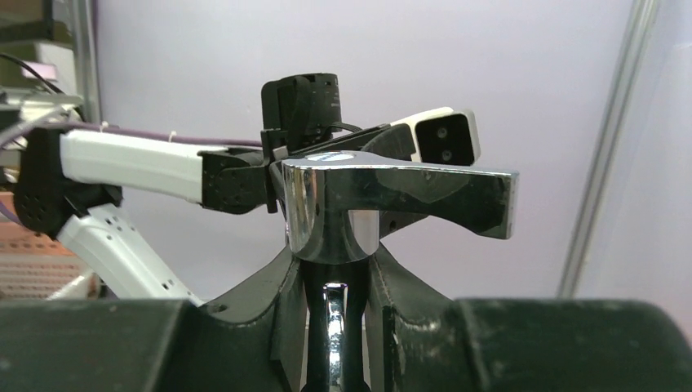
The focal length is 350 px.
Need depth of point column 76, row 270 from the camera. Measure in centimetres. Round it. 64 cm.
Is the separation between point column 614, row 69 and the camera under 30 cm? Nope.
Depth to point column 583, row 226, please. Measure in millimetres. 791 mm.
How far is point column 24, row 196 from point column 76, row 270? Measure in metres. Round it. 0.31 m.
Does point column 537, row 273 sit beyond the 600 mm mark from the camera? Yep.
